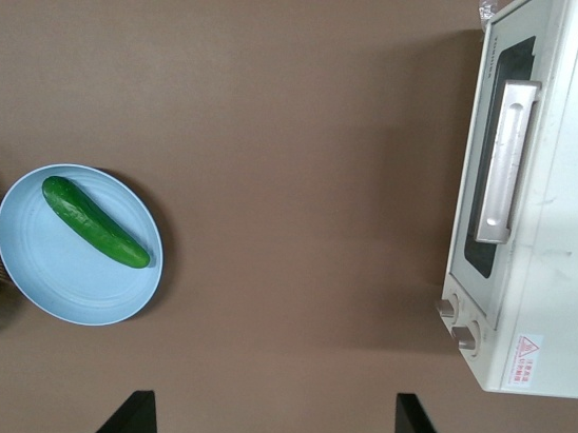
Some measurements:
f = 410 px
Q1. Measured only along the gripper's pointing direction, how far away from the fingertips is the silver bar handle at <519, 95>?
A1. 18.6 centimetres

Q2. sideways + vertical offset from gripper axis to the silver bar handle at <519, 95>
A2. right: 17.5 centimetres, then up: 15.6 centimetres

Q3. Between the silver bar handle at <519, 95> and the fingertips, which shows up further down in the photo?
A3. the fingertips

